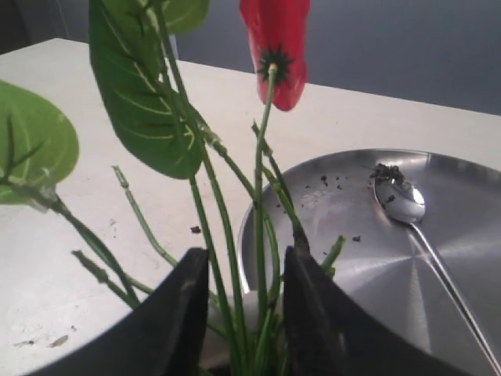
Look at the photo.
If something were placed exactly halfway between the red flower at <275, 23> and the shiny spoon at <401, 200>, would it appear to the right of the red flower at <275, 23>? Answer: Yes.
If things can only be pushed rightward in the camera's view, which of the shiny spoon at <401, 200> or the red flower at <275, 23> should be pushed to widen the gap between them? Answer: The shiny spoon.
